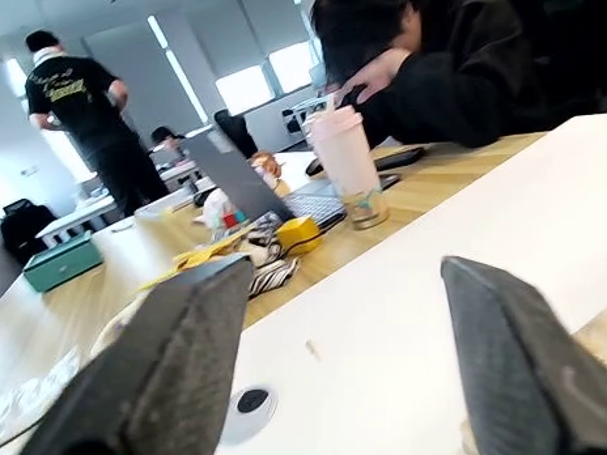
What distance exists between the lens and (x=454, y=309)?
0.296 feet

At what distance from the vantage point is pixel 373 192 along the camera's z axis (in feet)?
1.969

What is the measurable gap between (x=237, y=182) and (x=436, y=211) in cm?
39.3

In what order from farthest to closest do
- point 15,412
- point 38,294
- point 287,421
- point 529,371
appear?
point 38,294 > point 15,412 > point 287,421 > point 529,371

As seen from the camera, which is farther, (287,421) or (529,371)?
(287,421)

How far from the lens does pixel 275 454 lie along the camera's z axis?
0.909ft

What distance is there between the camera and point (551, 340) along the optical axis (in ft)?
0.193

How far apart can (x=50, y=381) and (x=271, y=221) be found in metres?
0.374

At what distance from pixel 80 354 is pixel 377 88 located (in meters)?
0.729

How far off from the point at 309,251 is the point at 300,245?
0.020 meters

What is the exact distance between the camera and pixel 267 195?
725 millimetres

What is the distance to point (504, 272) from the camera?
0.250 ft

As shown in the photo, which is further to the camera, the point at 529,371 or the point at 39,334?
the point at 39,334

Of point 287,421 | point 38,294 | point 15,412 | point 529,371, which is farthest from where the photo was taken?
point 38,294

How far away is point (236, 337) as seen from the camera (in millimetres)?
90

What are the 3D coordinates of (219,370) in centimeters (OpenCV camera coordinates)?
(-1.6, 2.8, 7.9)

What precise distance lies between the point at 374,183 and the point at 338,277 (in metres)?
0.202

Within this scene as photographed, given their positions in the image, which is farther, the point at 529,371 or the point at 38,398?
the point at 38,398

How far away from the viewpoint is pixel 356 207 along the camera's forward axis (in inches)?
23.86

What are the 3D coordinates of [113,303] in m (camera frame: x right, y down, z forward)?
(-0.333, 0.135, 0.731)

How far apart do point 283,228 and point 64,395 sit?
568mm

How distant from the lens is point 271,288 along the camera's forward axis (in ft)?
1.778

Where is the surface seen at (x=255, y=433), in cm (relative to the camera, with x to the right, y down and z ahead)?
(-3.5, 15.5, 30.2)
